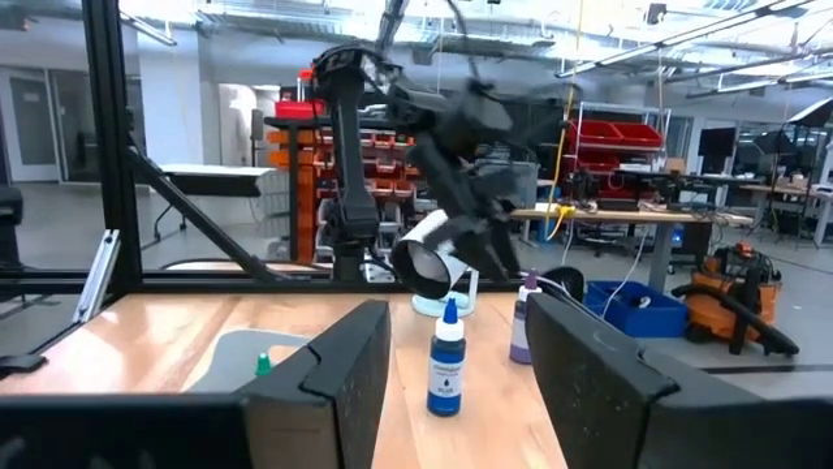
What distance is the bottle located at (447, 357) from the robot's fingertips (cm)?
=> Approximately 29.5 centimeters
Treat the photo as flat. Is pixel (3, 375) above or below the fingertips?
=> Below
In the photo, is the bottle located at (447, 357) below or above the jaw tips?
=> Below
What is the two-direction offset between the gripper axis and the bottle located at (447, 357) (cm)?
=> Right by 1.5 centimeters; down by 18.5 centimeters
